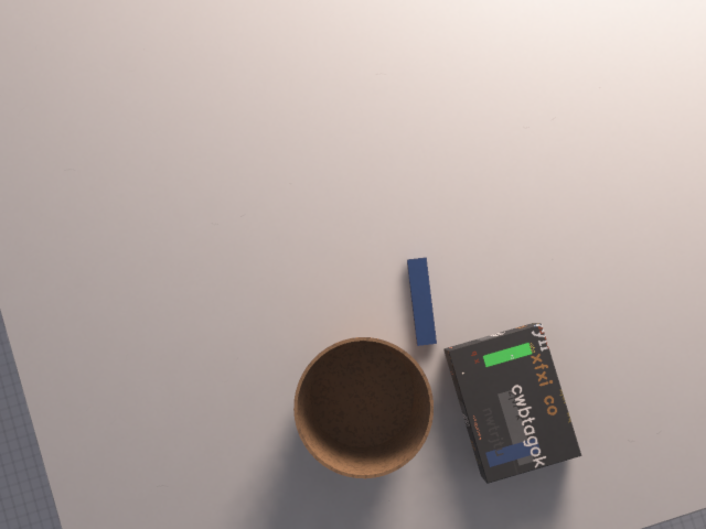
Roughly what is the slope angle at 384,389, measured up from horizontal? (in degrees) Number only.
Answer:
0
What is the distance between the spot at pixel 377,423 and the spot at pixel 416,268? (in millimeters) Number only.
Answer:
128
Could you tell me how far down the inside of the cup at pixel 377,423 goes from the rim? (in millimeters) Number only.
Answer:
81
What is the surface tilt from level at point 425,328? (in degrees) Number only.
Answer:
0
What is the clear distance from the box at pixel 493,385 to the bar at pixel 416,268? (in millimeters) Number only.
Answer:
7
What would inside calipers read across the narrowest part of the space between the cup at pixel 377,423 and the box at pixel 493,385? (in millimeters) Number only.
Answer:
28
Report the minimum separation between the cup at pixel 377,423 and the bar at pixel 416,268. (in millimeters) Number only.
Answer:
15
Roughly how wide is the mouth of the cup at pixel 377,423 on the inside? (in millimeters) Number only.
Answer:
92
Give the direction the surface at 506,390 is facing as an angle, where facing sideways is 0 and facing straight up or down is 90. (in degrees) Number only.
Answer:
90
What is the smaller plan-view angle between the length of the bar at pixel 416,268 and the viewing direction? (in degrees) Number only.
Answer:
7
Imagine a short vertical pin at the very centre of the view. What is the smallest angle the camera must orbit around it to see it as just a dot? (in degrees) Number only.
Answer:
4
